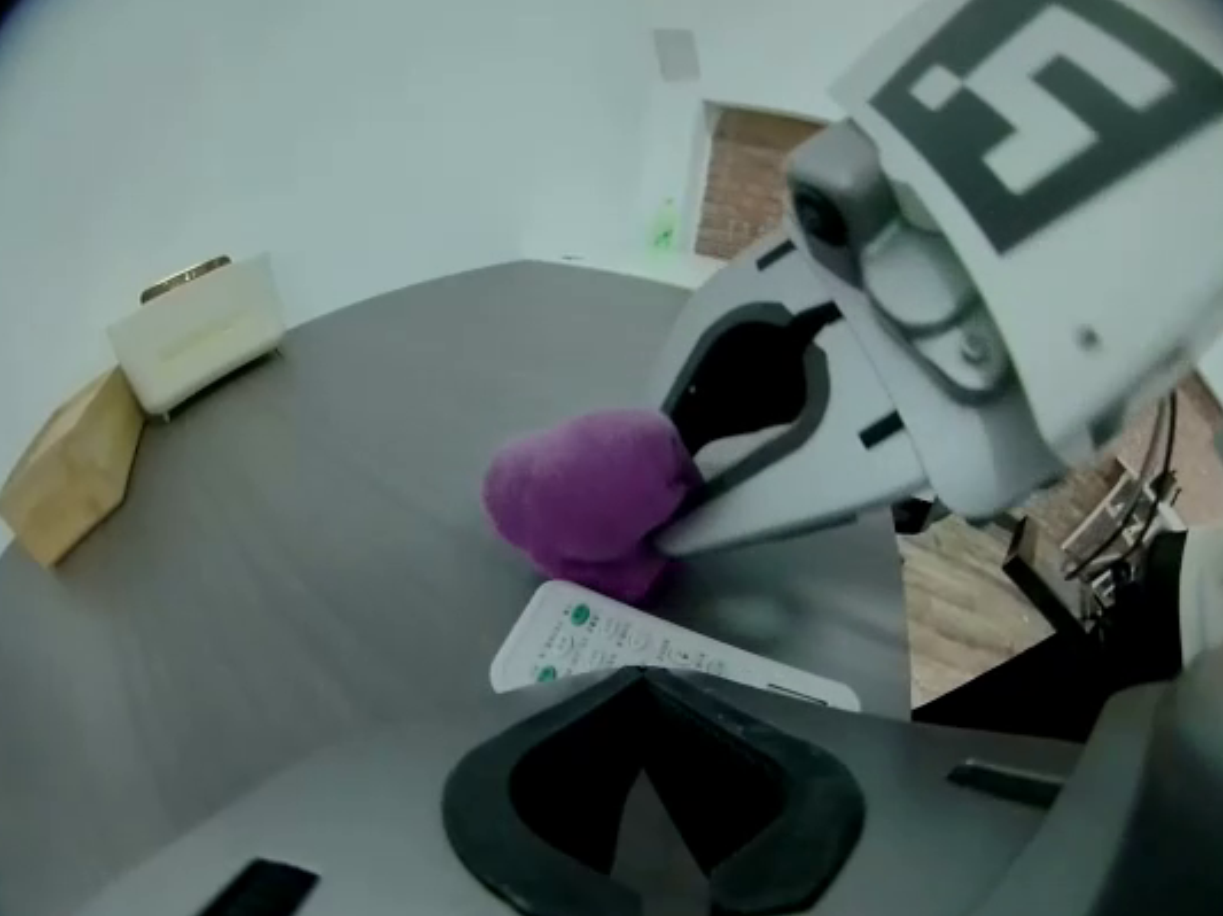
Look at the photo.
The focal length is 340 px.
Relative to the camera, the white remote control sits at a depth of 4 in.
